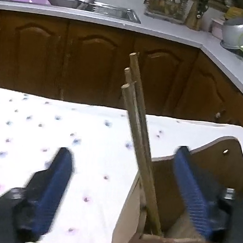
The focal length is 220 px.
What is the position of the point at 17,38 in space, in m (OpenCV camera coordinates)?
(-0.561, -0.433, 1.041)

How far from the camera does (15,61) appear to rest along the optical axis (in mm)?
1123

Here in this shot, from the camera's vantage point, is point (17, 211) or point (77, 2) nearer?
point (17, 211)

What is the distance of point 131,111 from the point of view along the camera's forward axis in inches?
6.31

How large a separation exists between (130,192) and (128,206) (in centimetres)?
1.5

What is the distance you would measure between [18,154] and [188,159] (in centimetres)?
30.4

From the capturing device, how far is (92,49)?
1.112m

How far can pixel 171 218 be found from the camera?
0.250 m

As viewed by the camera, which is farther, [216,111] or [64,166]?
[216,111]

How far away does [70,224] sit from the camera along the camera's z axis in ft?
0.882

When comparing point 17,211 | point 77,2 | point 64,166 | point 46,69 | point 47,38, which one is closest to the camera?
point 17,211

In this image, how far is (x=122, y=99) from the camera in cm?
130.6

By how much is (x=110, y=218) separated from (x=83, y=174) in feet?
0.279

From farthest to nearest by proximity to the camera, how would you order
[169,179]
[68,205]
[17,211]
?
[68,205] → [169,179] → [17,211]

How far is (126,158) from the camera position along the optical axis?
389mm

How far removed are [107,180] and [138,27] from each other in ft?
2.971

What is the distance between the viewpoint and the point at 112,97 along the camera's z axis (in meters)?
1.293

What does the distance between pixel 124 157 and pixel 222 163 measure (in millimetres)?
213

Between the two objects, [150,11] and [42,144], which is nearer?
[42,144]

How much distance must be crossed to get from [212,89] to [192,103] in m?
0.205

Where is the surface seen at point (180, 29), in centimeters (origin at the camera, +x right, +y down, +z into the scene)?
(37.7, -57.1, 128.6)

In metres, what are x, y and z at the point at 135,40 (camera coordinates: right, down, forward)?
(0.075, -0.414, 1.093)

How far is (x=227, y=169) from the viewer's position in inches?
7.92
